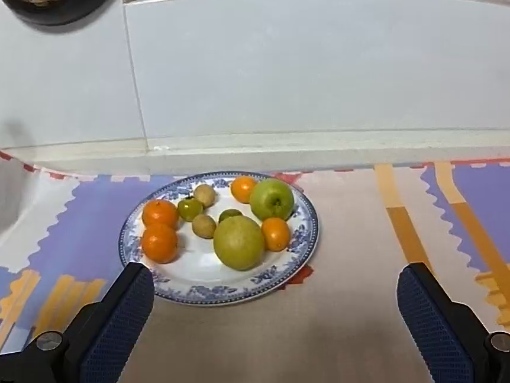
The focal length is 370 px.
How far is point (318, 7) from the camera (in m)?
0.394
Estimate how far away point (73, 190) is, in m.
0.477
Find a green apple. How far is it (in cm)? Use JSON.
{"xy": [271, 199], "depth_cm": 38.5}
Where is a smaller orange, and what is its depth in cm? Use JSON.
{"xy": [160, 241], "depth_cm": 34.0}
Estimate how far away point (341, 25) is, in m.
0.405
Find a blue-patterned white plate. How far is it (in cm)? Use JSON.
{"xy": [196, 279], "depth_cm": 33.4}
